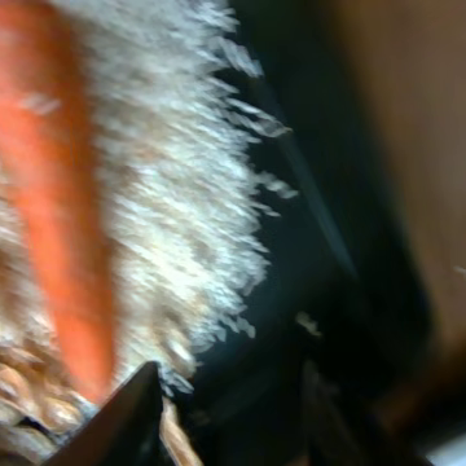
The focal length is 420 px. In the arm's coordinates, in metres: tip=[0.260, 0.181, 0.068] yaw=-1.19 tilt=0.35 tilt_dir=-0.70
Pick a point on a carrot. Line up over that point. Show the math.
Carrot: pixel (18, 40)
Going straight down, the gripper lands at: (176, 270)
Offset right in the image ≈ -0.041 m
Offset up in the image ≈ 0.075 m
Image right, in the arm's axes = (cos(yaw), sin(yaw)) = (cos(-1.19), sin(-1.19)) = (0.372, -0.928)
Image up, in the arm's axes = (-sin(yaw), cos(yaw)) = (0.928, 0.372)
Move = offset right × image right + offset up × image up = -0.041 × (0.372, -0.928) + 0.075 × (0.928, 0.372) = (0.054, 0.066) m
New position = tip + move = (0.260, 0.181) + (0.054, 0.066) = (0.314, 0.247) m
Length of the move = √(0.054² + 0.066²) = 0.085 m
Lined up to begin with (within 0.02 m)? 0.085 ≥ 0.02, so no
